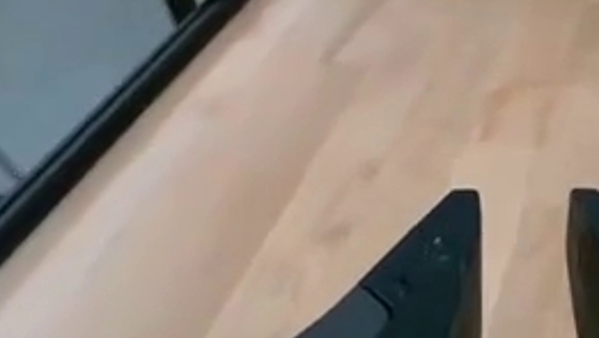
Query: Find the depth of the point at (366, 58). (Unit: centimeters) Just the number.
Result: 54.6
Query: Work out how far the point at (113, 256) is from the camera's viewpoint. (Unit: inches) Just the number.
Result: 18.3
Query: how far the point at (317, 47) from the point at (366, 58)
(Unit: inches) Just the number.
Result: 2.0
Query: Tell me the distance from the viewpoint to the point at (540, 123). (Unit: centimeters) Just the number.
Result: 43.5
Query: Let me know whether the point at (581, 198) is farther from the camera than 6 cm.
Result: yes
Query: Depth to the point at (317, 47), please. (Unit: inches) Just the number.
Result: 22.8
